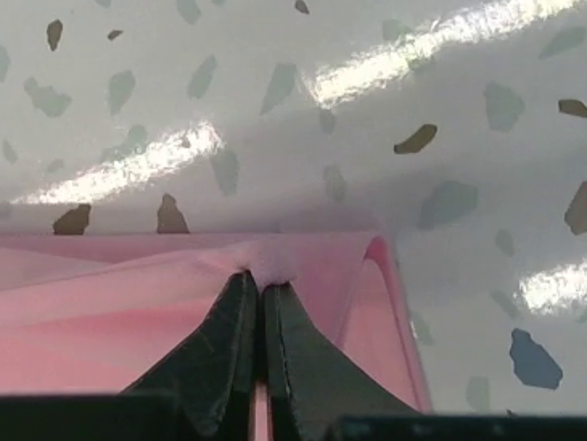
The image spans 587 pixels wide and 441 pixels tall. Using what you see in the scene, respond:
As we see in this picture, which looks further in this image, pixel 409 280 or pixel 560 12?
pixel 409 280

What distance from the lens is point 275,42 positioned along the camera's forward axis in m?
0.198

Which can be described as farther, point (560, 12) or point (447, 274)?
point (447, 274)

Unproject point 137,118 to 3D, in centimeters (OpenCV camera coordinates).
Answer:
(-5.3, -3.5, 21.4)

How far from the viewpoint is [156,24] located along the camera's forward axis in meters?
0.206

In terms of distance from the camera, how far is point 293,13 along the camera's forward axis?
19.5 centimetres

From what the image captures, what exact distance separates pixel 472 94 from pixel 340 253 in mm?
62

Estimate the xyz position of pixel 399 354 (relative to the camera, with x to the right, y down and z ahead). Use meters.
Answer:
(0.034, 0.044, 0.208)

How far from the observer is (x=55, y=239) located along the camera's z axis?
23.1cm

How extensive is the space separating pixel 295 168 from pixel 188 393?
0.132 metres

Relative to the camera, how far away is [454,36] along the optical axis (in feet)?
0.610

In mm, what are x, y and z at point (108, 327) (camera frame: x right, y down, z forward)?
(-67, 39, 227)

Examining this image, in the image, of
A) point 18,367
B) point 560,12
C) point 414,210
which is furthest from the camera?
point 18,367

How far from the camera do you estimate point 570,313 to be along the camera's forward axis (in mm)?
194

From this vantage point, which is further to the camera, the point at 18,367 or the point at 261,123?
the point at 18,367

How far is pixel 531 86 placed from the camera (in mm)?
184

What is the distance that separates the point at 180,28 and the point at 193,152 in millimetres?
40

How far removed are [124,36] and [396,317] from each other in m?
0.129

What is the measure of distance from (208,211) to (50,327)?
0.260 ft

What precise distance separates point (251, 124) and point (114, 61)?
5.3cm

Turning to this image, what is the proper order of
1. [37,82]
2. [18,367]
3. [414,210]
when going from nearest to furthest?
[414,210], [37,82], [18,367]

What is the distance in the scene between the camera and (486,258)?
7.74 inches

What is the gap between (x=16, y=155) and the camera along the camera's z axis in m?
0.228
